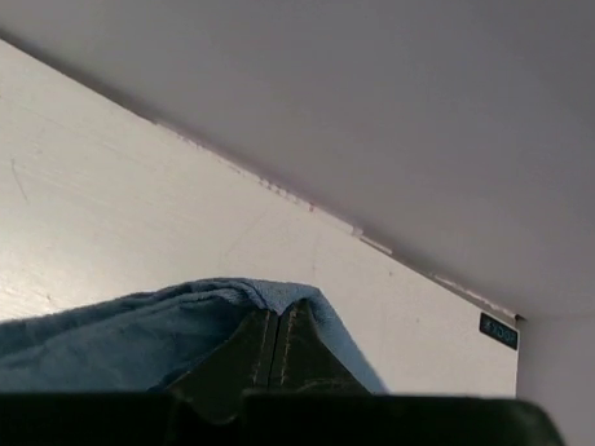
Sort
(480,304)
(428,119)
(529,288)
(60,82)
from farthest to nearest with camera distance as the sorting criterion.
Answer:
(480,304), (529,288), (60,82), (428,119)

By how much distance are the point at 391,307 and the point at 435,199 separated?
178mm

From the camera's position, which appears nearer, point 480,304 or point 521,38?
point 521,38

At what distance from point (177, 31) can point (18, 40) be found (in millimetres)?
166

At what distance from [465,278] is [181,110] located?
49.0cm

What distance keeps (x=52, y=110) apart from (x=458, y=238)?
488 millimetres

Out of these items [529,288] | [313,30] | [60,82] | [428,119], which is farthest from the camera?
[529,288]

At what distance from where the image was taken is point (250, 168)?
0.60 meters

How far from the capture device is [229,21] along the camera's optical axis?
403 mm

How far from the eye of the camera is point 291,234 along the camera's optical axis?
611 mm

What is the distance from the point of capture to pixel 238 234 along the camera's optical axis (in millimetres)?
566

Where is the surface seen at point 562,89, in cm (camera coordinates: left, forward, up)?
(-20.5, 39.6, 10.3)

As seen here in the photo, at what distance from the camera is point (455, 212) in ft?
1.96

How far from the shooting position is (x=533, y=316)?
86.2 cm

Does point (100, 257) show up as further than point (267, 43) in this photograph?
Yes

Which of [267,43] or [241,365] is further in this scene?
[267,43]

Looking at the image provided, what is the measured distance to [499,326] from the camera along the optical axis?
825 mm

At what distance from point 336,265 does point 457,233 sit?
15.8cm

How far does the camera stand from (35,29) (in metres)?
0.46

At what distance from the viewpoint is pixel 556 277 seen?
70.2 cm

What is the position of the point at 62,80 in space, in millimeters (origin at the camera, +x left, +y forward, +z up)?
(224, 491, 135)

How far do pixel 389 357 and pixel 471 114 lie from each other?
35.0 centimetres

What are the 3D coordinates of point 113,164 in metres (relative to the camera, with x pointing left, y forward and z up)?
(0.180, 0.501, 0.057)
